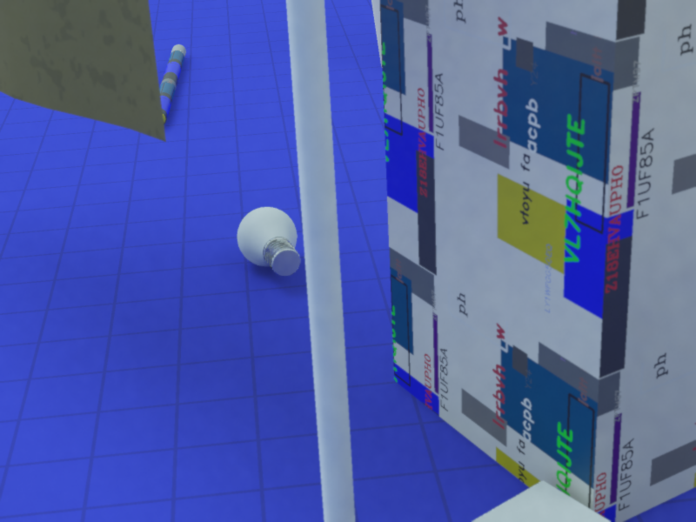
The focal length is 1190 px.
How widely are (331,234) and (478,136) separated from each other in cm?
10.2

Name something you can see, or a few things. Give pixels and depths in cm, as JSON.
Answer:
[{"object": "bulb", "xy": [270, 240], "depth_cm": 46.2}]

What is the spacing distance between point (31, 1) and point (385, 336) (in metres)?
0.196

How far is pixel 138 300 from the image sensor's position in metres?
0.459

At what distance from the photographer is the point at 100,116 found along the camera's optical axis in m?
0.270

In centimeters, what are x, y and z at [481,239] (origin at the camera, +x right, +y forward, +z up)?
(3.7, 32.7, 0.6)

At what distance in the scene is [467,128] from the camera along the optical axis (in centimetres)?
31.9

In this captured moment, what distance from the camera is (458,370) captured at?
14.04 inches

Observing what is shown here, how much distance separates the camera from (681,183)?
0.944 feet

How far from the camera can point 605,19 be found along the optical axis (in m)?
0.261

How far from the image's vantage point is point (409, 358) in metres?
0.382

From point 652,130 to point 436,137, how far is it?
73mm

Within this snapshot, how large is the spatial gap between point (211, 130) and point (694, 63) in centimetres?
38.9

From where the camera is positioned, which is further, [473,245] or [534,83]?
[473,245]

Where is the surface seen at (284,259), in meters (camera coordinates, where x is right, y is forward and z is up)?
(-0.024, 0.454, 0.001)

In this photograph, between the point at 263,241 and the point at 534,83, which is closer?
the point at 534,83

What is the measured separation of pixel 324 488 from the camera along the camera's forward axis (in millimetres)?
252

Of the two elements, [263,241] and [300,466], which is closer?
[300,466]
